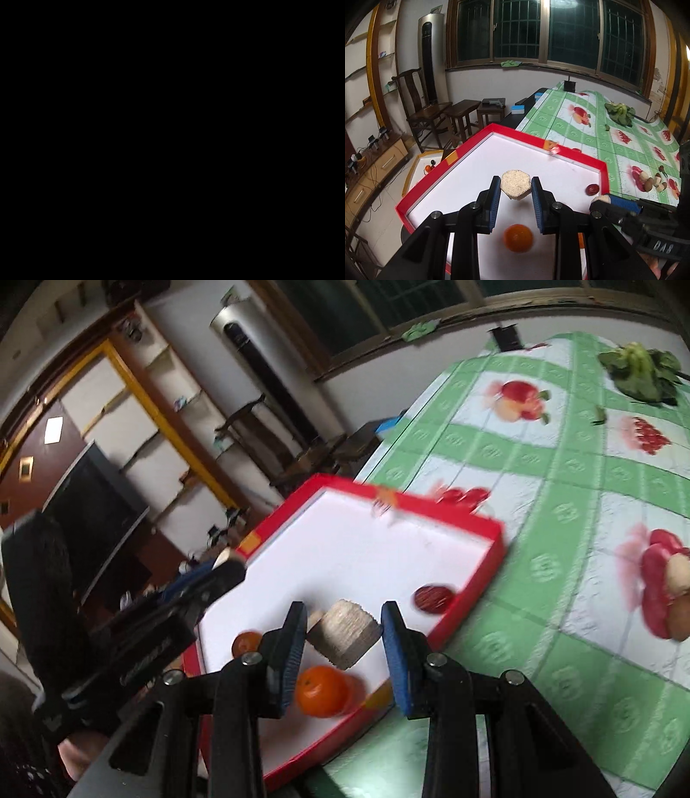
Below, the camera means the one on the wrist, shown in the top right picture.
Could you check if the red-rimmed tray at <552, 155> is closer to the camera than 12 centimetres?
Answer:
No.
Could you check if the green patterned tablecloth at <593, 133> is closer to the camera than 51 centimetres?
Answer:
Yes.
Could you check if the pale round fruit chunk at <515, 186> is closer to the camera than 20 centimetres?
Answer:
Yes.
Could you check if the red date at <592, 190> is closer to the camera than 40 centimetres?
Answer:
Yes.
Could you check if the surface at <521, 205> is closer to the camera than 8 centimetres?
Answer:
No.
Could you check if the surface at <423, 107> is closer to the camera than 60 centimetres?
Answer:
No.
